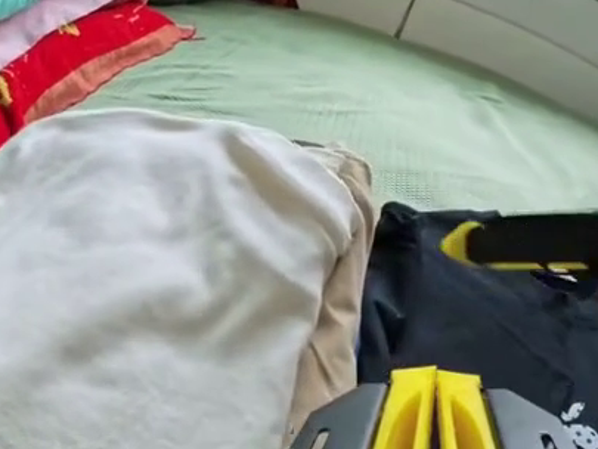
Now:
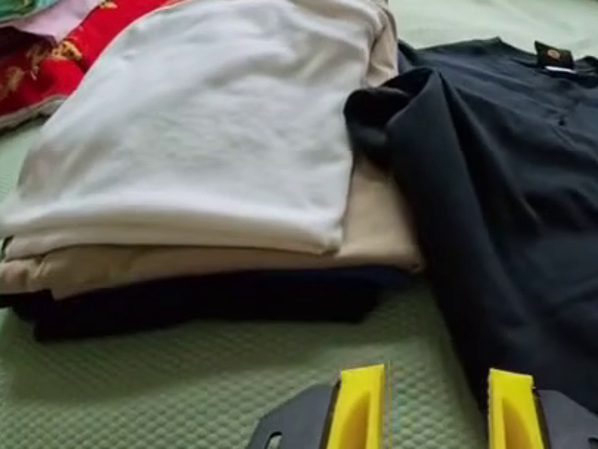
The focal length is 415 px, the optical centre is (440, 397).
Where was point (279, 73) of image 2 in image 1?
[177, 333]
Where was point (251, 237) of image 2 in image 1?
out of view
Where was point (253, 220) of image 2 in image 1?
out of view
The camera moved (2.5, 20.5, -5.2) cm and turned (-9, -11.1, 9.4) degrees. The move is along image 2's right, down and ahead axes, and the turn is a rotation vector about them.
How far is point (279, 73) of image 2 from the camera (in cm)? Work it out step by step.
In image 1: (177, 333)
Lens distortion: too large to triangulate
Estimated depth ~ 24.6 cm
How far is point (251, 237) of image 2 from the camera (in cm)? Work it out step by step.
In image 1: out of view, so can't triangulate
Estimated depth ~ 21.3 cm
